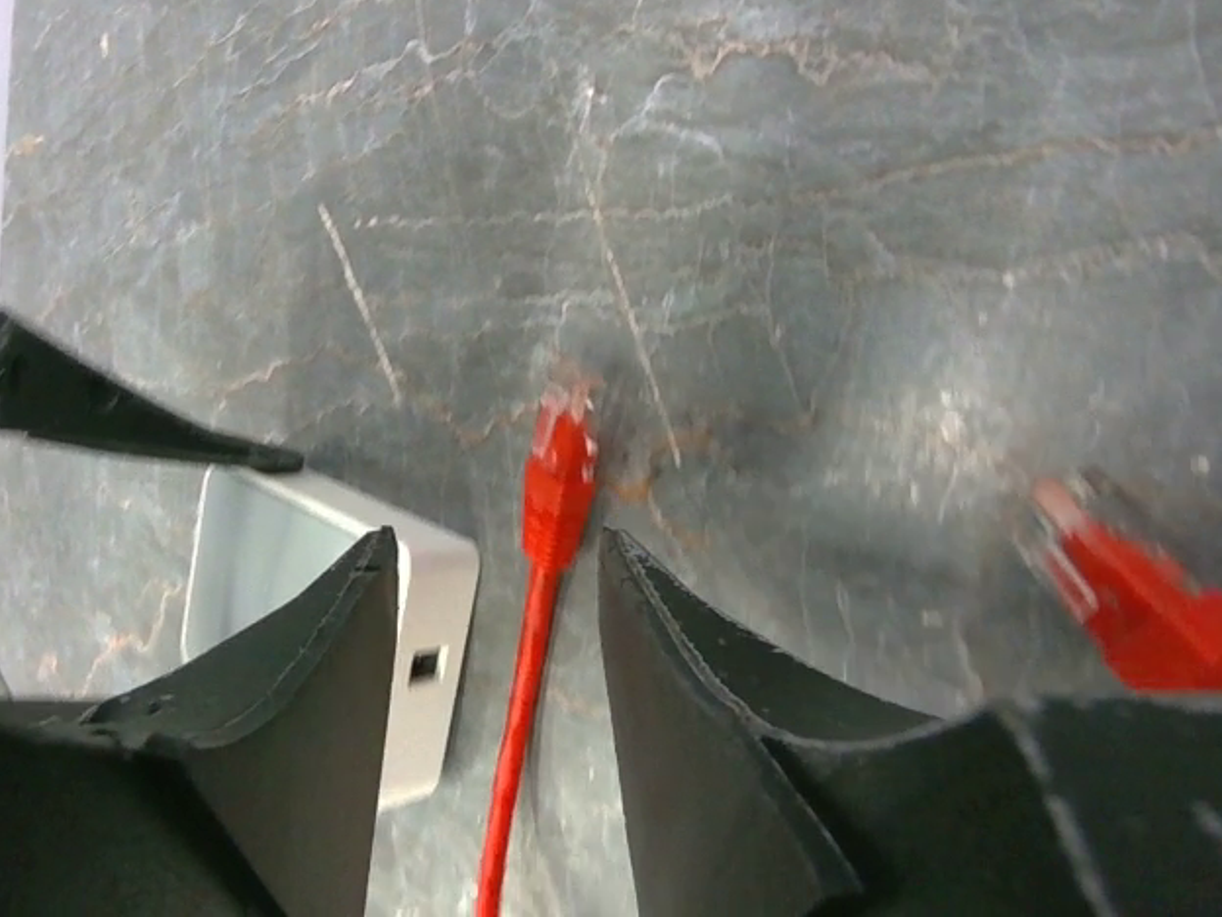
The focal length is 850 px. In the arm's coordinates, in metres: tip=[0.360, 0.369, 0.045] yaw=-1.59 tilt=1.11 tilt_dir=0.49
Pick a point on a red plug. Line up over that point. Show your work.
Red plug: pixel (559, 494)
Spot straight below the gripper: (620, 534)
Gap right in the image ≈ -0.007 m
Gap up in the image ≈ 0.009 m
Image right, in the arm's axes = (cos(yaw), sin(yaw)) = (cos(-1.59), sin(-1.59)) = (-0.019, -1.000)
Image up, in the arm's axes = (-sin(yaw), cos(yaw)) = (1.000, -0.019)
Move = gap right * image right + gap up * image up = -0.007 * (-0.019, -1.000) + 0.009 * (1.000, -0.019) = (0.009, 0.007) m
Target = tip + move = (0.360, 0.369) + (0.009, 0.007) = (0.369, 0.376) m
Length of the move = sqrt(0.009^2 + 0.007^2) = 0.011 m
Lined up before moving (within 0.02 m)? 0.011 < 0.02, so yes
